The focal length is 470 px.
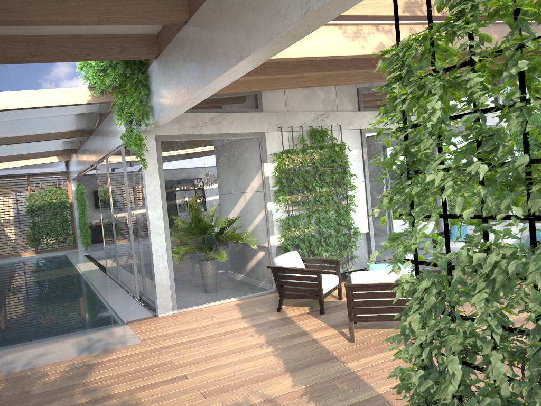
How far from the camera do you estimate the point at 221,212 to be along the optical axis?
7391 millimetres

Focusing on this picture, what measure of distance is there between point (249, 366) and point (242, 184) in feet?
11.5

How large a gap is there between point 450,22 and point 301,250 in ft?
19.8

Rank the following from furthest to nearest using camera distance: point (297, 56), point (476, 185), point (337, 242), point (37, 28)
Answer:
point (337, 242)
point (297, 56)
point (37, 28)
point (476, 185)

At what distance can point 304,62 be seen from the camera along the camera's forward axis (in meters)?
6.44

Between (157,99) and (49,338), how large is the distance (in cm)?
369

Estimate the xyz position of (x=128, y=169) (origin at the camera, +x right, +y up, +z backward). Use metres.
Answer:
(-2.51, 0.59, -8.30)

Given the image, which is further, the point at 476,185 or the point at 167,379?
the point at 167,379

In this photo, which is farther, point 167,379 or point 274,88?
point 274,88

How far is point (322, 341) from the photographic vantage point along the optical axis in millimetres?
5172

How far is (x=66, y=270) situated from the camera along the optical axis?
13184 millimetres

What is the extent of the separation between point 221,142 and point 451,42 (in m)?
5.69

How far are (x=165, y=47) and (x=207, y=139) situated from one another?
7.02 feet

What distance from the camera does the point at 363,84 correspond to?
8703 millimetres

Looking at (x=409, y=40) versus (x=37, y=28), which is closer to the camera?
(x=409, y=40)

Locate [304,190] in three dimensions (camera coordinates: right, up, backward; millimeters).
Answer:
(575, 210, -7910)

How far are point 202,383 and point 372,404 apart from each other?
1592mm

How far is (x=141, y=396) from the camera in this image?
4157mm

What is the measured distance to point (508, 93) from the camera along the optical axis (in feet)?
5.48

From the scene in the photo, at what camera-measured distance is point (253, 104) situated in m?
7.68

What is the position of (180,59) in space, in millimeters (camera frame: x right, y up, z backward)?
(-917, 1468, -4795)

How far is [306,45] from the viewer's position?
17.9ft

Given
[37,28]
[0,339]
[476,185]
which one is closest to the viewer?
[476,185]
